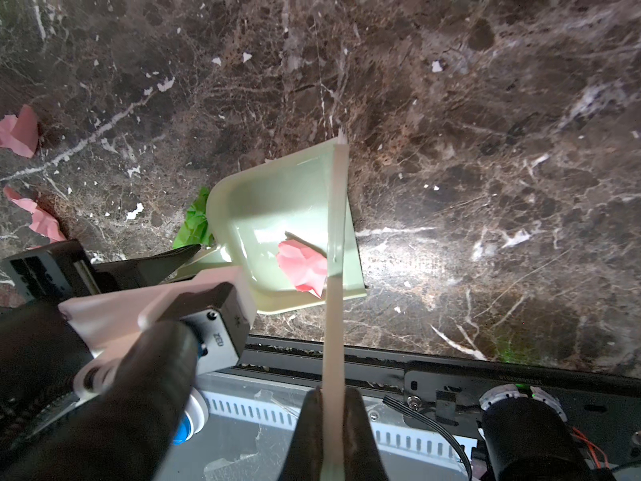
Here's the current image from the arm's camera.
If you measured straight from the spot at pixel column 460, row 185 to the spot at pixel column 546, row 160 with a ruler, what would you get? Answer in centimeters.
5.6 cm.

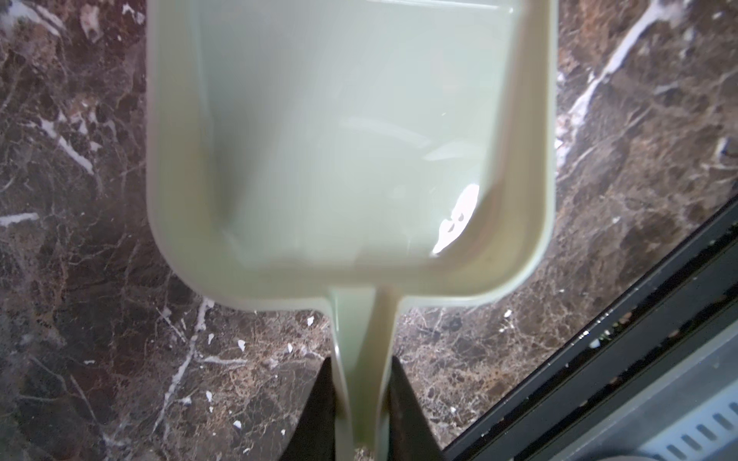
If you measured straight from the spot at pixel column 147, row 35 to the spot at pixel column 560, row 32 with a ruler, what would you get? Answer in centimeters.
21.7 cm.

